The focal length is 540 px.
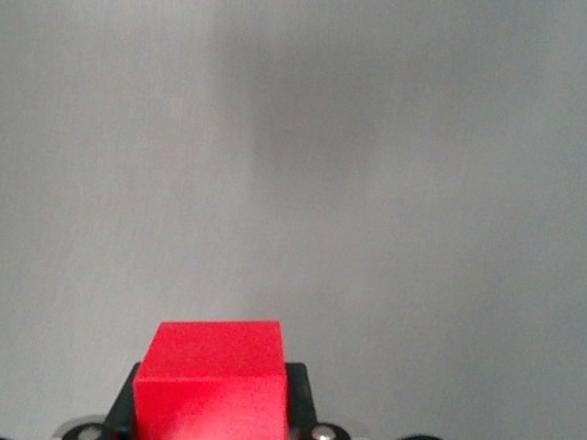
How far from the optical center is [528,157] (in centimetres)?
26.0

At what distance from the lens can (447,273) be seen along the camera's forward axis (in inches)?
10.54

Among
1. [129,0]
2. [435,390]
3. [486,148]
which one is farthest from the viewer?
[435,390]

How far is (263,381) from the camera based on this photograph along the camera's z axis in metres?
0.122

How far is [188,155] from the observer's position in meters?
0.249

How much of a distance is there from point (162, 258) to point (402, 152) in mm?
125

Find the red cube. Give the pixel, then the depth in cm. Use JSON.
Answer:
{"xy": [211, 413], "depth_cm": 12.2}

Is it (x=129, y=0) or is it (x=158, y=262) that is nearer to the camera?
(x=129, y=0)

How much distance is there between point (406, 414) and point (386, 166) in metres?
0.127

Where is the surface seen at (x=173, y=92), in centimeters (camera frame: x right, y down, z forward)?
(-5.6, -5.9, 24.4)

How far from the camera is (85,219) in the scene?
252 mm

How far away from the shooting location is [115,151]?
0.811 feet

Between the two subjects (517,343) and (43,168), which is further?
(517,343)

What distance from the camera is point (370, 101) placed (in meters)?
0.250

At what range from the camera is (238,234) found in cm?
25.8

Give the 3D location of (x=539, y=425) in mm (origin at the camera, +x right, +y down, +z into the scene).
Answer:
(125, 105, 286)

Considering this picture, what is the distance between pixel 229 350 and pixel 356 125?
14.7cm

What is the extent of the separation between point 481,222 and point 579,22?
0.324 feet
